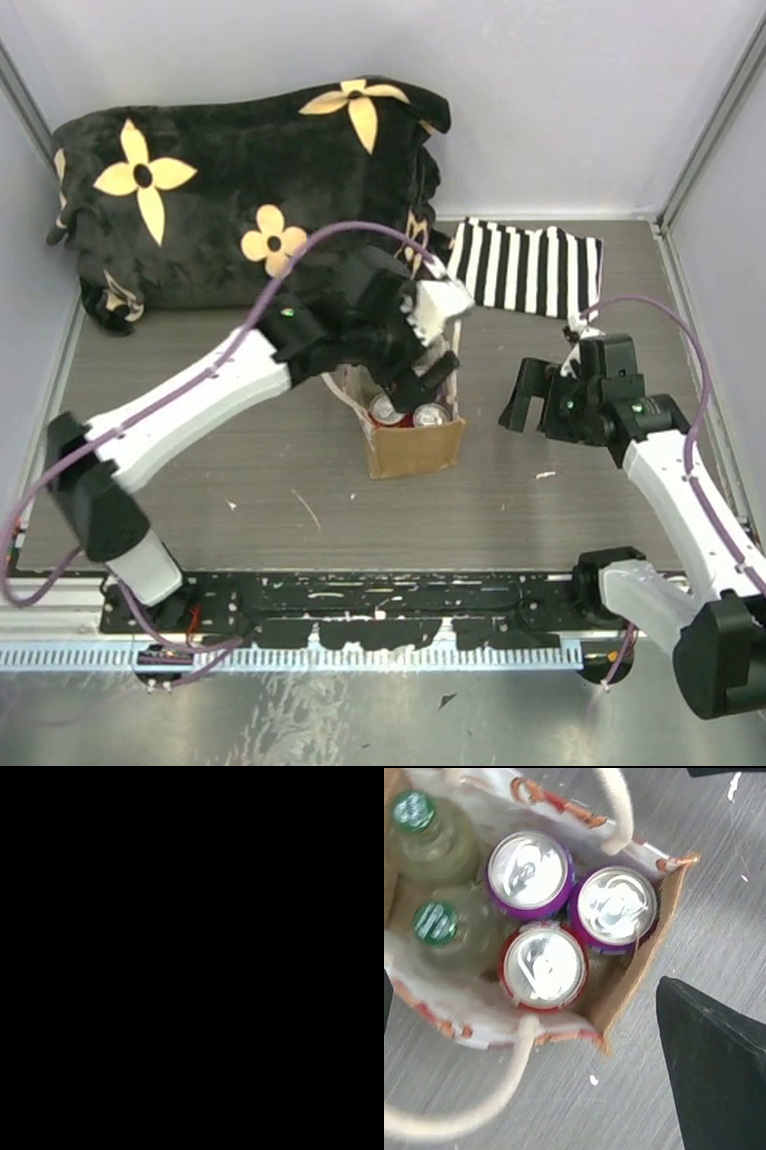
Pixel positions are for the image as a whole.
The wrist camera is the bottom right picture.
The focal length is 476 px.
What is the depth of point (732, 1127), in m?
0.095
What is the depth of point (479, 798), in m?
0.349
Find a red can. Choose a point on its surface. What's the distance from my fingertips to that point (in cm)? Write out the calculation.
Where the fingertips would meet: pixel (522, 982), depth ~ 14.9 cm
Red can: pixel (544, 965), depth ~ 31.8 cm
Ahead = object depth - fingertip depth = 31.8 - 14.9 = 16.9 cm
Right of the fingertips ~ 1.2 cm
Down from the fingertips ~ 0.8 cm
Distance = sqrt(ahead**2 + right**2 + down**2) = sqrt(16.9**2 + 1.2**2 + 0.8**2) = 17.0 cm
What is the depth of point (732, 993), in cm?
43.2
